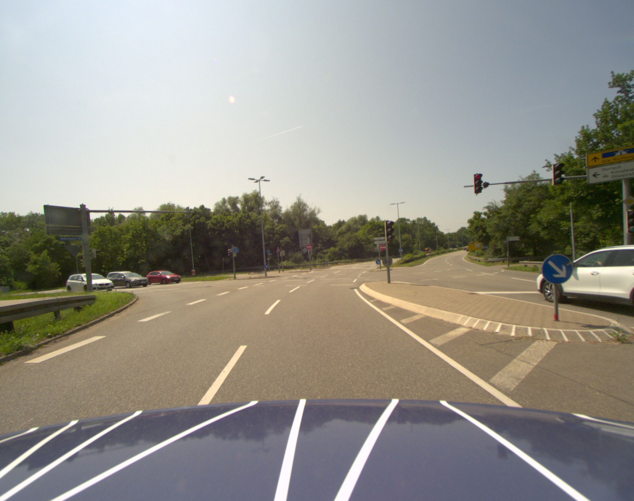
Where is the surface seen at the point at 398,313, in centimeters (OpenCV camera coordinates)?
(237, 187, 817)

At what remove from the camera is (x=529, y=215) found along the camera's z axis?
110 ft

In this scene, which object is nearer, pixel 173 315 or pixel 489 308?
pixel 489 308

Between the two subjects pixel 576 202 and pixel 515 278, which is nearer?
pixel 515 278

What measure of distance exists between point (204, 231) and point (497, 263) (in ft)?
147

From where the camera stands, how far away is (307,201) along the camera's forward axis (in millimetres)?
75576

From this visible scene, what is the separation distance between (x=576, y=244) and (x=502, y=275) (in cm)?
1084

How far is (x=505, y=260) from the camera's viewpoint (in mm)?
35749

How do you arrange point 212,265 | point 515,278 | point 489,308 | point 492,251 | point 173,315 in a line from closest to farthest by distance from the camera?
point 489,308
point 173,315
point 515,278
point 492,251
point 212,265

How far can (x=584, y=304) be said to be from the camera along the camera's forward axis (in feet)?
28.1

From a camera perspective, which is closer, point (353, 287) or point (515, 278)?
point (353, 287)

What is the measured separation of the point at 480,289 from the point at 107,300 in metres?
15.9

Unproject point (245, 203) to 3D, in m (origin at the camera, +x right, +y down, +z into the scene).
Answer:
(-18.98, -12.15, 70.99)

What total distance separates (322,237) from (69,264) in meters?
61.3

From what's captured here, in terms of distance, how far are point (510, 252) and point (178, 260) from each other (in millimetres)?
55725

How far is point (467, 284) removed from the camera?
14926 mm

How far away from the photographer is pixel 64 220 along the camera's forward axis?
50.4ft

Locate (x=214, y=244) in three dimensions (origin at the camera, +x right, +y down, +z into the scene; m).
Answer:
(-18.81, -1.02, 48.54)

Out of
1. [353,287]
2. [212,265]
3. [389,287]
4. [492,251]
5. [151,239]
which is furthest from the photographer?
[212,265]

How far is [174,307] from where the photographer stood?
1003cm

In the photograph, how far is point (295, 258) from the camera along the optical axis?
191 ft

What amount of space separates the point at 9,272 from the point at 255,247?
265ft

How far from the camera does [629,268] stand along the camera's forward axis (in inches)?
272
